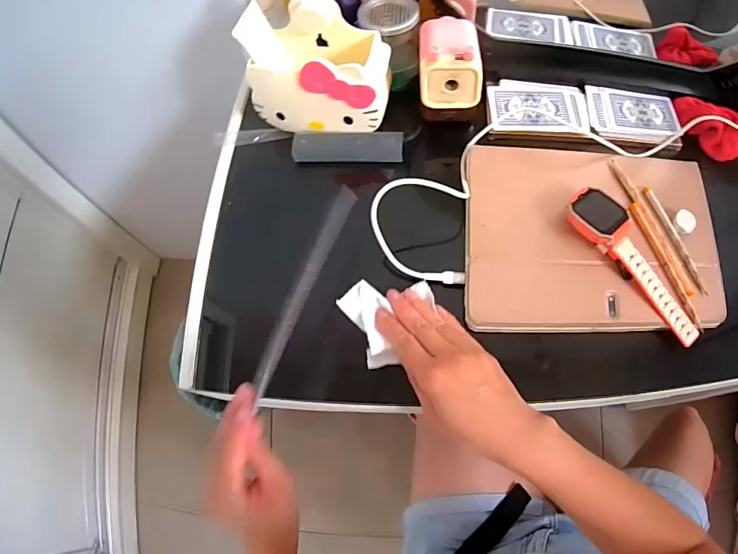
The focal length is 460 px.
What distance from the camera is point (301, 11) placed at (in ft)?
1.13

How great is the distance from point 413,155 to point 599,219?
0.26 metres

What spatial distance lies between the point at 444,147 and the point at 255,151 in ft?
0.66

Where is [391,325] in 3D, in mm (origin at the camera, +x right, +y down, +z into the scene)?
(18, 39, 366)

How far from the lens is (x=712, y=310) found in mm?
324

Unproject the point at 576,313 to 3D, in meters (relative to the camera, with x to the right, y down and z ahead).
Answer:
(0.168, 0.033, 0.349)

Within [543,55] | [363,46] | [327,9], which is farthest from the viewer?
[543,55]

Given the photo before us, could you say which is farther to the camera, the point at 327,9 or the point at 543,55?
the point at 543,55

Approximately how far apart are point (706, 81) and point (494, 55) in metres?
0.27

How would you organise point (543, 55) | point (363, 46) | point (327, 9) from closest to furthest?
1. point (327, 9)
2. point (363, 46)
3. point (543, 55)

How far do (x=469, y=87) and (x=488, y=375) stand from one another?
24.3cm

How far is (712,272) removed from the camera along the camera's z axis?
1.103 ft

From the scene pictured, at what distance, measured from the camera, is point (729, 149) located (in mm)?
372

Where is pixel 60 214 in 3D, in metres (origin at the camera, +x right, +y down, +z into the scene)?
(-0.783, -0.132, 0.957)

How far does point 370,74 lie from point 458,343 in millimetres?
230

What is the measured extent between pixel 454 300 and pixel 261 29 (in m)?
0.30

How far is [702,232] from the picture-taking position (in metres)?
0.35

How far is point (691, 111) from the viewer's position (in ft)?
1.26

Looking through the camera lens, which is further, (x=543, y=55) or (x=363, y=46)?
(x=543, y=55)

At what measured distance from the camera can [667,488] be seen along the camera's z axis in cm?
46.6

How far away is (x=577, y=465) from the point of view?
285 mm

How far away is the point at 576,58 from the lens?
1.384ft
